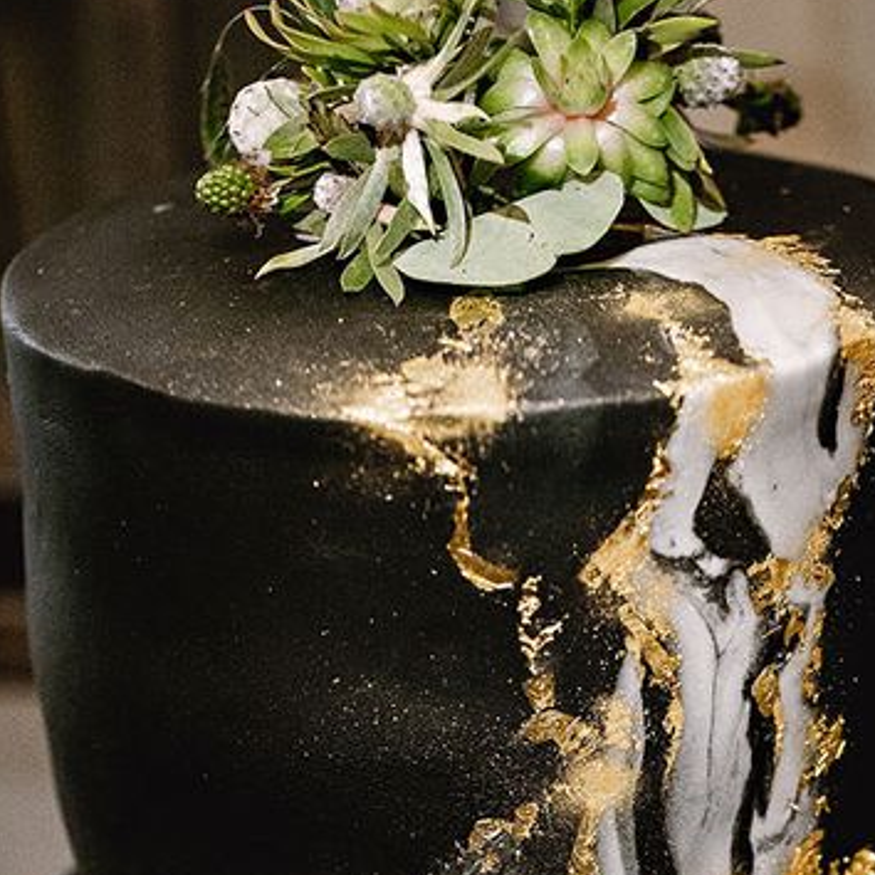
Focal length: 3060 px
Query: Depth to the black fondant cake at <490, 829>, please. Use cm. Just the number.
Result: 56.3
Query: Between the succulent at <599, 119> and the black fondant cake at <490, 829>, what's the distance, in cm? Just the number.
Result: 13.4
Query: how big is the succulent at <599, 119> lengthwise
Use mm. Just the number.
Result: 49
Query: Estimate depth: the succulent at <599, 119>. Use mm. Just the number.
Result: 575
